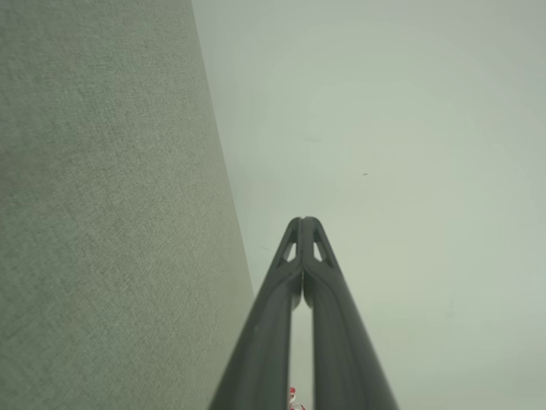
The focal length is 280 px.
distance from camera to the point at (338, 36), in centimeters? 45.8 centimeters
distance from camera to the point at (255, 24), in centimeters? 47.3 centimeters
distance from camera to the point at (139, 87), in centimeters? 17.1 centimeters
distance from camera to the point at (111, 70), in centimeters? 15.1 centimeters
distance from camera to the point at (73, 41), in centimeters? 13.0 centimeters
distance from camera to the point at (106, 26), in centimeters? 14.7 centimeters
